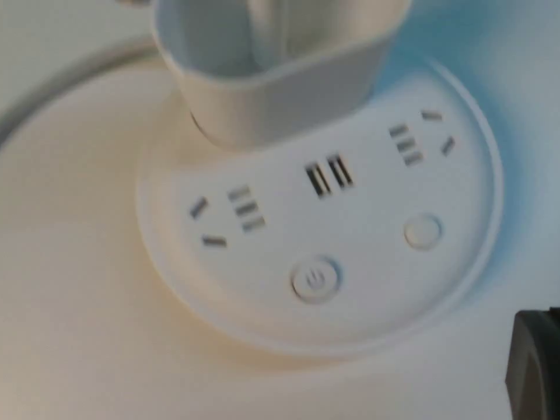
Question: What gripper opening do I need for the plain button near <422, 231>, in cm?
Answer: 1.3 cm

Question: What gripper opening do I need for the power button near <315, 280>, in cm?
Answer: 1.6 cm

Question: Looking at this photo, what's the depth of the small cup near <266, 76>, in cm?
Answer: 13.4 cm

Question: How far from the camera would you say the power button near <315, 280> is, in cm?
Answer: 17.8 cm

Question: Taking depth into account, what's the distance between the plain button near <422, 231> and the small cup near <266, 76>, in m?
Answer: 0.081 m

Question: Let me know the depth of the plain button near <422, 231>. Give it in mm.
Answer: 185 mm

